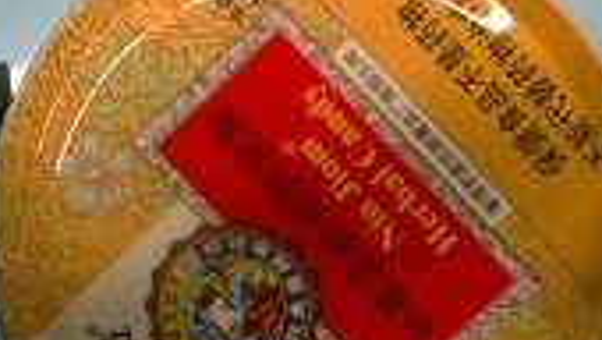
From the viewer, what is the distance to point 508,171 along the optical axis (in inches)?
2.95

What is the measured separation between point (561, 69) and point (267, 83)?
0.092 ft

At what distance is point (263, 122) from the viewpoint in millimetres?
74

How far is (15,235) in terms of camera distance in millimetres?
73

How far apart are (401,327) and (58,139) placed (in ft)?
0.12

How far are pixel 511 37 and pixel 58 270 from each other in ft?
0.16

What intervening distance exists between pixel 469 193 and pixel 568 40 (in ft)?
0.06

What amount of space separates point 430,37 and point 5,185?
1.71 inches

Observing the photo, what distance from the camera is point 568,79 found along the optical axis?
0.246 feet

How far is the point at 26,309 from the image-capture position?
2.89 inches

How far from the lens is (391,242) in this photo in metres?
0.07

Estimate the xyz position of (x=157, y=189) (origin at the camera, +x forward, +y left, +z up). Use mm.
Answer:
(74, 14, -2)

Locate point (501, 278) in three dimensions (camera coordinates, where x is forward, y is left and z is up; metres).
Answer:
(0.076, -0.019, -0.010)

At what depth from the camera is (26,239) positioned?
0.240ft

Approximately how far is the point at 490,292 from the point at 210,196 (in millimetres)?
29

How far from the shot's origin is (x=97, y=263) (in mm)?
74

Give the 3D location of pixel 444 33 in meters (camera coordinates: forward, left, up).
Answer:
(0.074, -0.013, 0.013)

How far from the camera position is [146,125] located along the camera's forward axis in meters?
0.07
